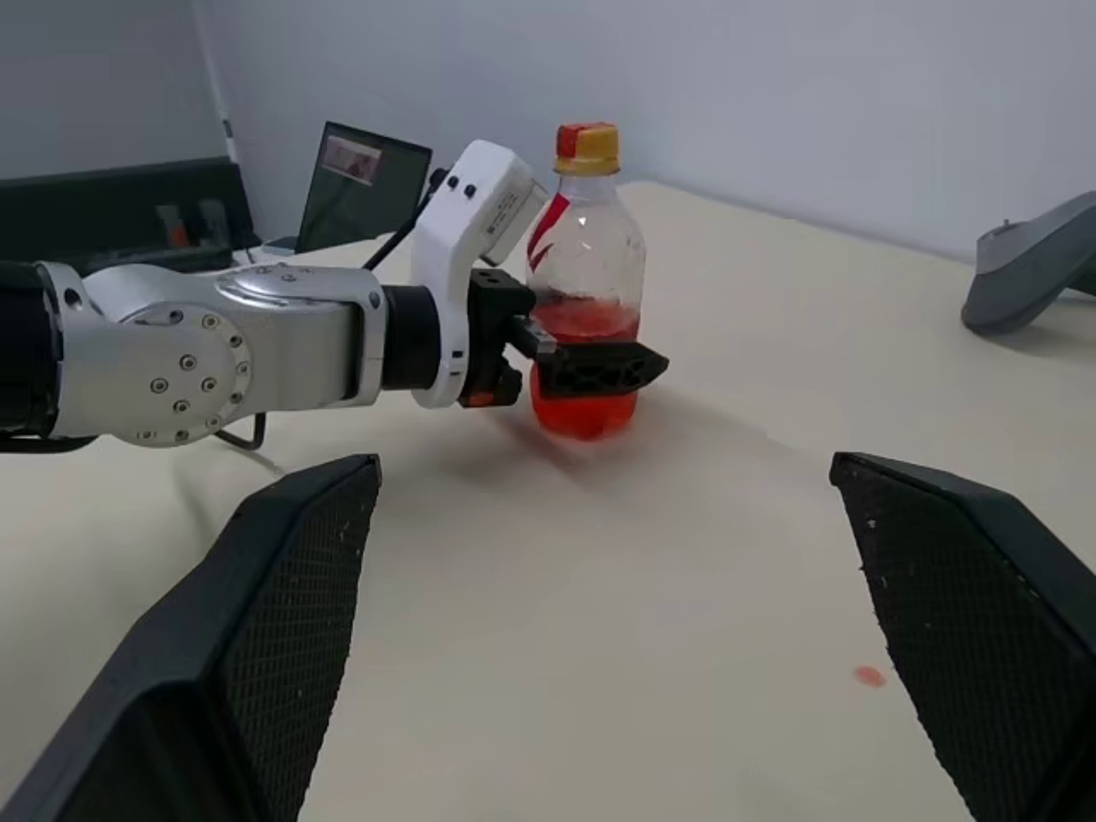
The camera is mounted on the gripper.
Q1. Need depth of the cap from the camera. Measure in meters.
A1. 0.323 m

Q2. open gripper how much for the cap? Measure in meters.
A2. 0.030 m

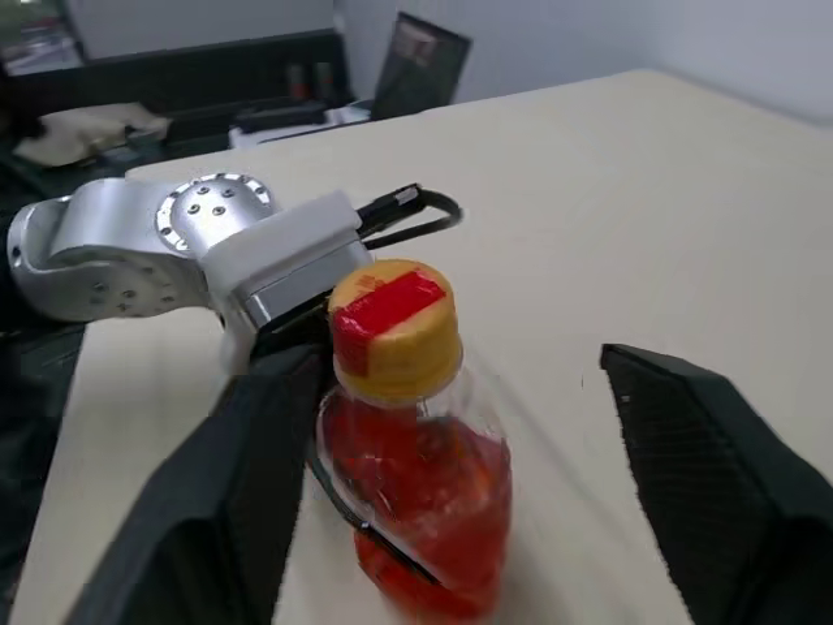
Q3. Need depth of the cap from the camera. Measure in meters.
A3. 0.112 m

